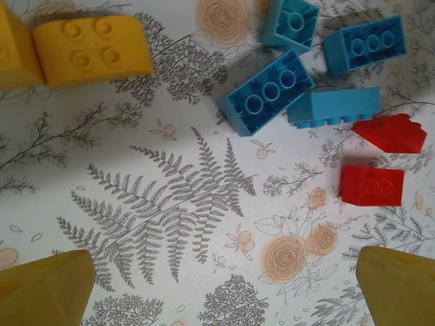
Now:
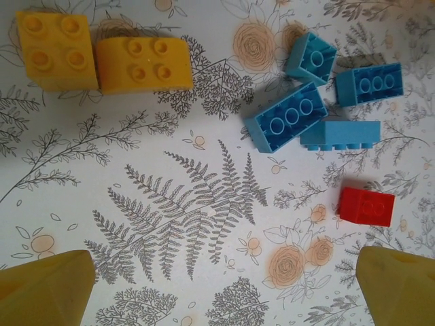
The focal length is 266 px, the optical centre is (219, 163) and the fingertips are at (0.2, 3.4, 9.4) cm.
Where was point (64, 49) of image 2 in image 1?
out of view
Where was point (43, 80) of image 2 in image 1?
out of view
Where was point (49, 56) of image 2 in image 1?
out of view
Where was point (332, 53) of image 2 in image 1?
[313, 13]
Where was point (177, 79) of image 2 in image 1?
[130, 63]
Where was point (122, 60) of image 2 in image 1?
[62, 48]
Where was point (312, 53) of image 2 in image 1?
[289, 15]
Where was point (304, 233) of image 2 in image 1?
[302, 221]
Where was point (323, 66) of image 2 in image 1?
[305, 30]
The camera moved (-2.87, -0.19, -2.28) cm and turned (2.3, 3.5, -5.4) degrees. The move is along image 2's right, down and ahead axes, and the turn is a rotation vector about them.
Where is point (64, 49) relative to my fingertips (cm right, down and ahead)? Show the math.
Match in image 1: out of view, so can't triangulate
Depth ≈ 13.4 cm
Right of the camera ≈ -8.0 cm
Down from the camera ≈ -5.8 cm
From the fingertips = (right, down, depth) − fingertips = (-8.0, -5.8, 13.4) − (0.2, 3.4, 9.4) = (-8.2, -9.2, 4.0) cm
Is that point where the fingertips would close? no
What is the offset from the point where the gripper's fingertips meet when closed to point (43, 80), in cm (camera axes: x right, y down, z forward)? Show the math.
Match in image 1: out of view, so can't triangulate
Depth ≈ 13.8 cm
Right of the camera ≈ -9.3 cm
Down from the camera ≈ -4.4 cm
From the fingertips = (right, down, depth) − fingertips = (-9.3, -4.4, 13.8) − (0.2, 3.4, 9.4) = (-9.5, -7.8, 4.4) cm
Is that point where the fingertips would close? no
